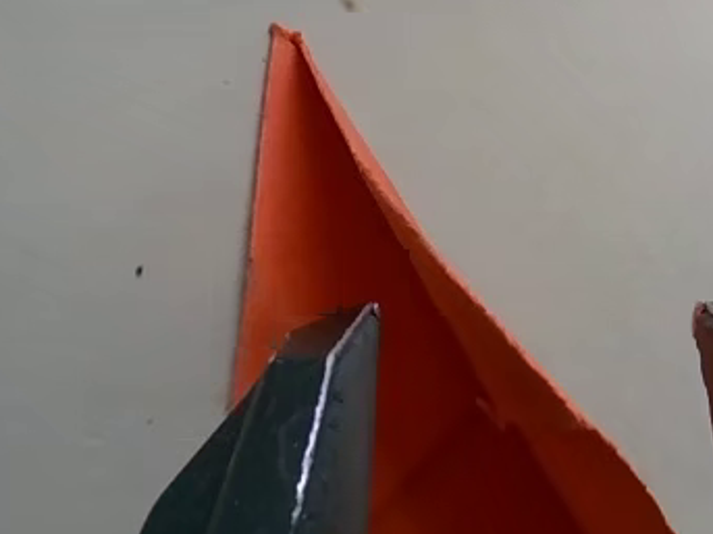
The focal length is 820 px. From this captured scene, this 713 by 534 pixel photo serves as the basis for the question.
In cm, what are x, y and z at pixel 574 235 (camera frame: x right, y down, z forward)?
(4.5, -0.7, 16.5)

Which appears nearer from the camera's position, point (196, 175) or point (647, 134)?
point (196, 175)

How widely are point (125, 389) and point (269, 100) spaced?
54 mm

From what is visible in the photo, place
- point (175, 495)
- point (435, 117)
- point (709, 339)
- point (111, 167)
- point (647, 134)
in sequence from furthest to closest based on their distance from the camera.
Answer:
point (647, 134)
point (435, 117)
point (111, 167)
point (709, 339)
point (175, 495)

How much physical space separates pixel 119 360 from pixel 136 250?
0.61 inches

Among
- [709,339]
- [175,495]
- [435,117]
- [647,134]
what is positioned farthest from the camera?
[647,134]

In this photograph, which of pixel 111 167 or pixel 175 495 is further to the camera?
pixel 111 167

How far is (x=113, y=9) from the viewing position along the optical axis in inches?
5.07

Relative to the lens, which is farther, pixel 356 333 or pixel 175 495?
pixel 356 333

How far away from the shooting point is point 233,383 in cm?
11.5

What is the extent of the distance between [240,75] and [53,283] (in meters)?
0.047

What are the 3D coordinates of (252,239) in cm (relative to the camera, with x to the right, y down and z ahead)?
(-1.5, -0.4, 12.6)

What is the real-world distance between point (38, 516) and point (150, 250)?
3.7 cm

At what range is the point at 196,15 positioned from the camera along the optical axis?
0.136m

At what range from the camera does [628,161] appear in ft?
0.616

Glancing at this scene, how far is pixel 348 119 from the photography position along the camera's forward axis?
14.3cm

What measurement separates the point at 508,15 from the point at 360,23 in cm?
4.6

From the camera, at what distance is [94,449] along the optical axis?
10.2cm

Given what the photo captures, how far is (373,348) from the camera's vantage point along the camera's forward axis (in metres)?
0.102

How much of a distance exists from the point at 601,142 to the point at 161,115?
0.342 ft

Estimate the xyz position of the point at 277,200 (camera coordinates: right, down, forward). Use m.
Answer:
(-0.012, -0.010, 0.130)

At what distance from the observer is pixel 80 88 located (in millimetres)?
120

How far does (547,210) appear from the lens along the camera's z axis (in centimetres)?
16.4
